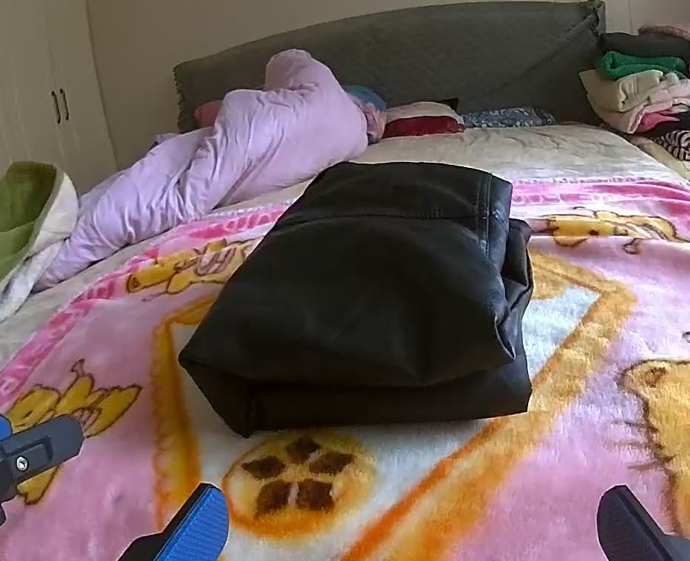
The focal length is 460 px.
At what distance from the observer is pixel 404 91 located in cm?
198.4

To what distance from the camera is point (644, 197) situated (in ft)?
2.05

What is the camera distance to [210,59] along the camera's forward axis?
224.5cm

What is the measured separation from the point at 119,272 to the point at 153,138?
7.723ft

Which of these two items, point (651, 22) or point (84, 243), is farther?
point (651, 22)

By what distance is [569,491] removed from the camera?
18.5 cm

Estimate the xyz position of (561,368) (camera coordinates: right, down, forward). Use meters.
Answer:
(0.145, 0.056, 0.279)

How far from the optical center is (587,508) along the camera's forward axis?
173 mm

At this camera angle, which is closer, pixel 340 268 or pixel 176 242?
pixel 340 268

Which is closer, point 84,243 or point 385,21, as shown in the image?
point 84,243

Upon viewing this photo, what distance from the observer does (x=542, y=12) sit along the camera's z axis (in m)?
1.72

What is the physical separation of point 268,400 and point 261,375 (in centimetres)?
2.9

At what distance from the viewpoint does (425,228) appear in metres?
0.29

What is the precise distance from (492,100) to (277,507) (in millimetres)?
2027

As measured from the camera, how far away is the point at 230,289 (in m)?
0.31

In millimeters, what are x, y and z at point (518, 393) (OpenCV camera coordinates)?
(94, 61, 232)

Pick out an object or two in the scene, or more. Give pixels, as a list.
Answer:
- wide bed (566, 143)

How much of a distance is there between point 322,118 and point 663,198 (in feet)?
2.88
